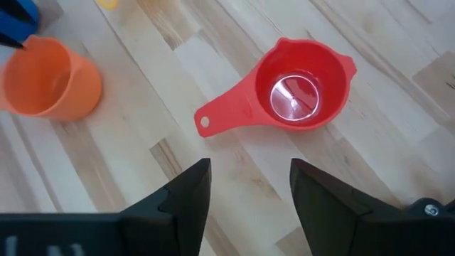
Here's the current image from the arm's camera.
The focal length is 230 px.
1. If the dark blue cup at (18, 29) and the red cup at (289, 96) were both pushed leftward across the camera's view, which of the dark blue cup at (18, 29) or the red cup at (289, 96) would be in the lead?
the dark blue cup
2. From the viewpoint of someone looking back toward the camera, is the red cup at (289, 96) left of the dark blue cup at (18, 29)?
yes
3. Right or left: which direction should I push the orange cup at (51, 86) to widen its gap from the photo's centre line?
left
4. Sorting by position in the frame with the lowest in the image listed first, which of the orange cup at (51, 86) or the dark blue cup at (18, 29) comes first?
the orange cup
